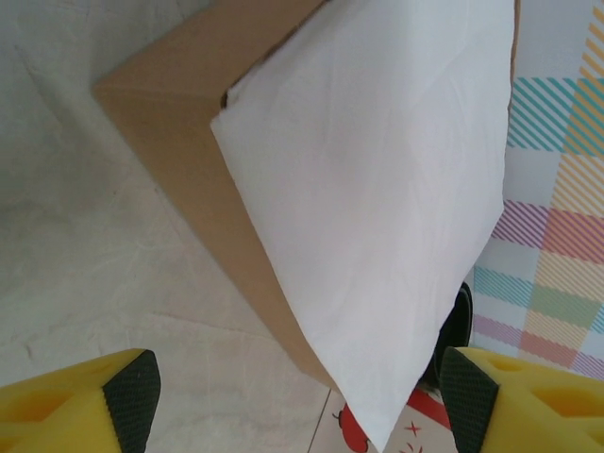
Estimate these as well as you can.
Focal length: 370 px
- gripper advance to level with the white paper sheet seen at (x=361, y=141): 3.9 centimeters.
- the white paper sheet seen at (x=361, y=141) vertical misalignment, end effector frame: Up 4.8 centimeters.
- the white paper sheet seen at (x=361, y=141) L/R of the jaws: Right.
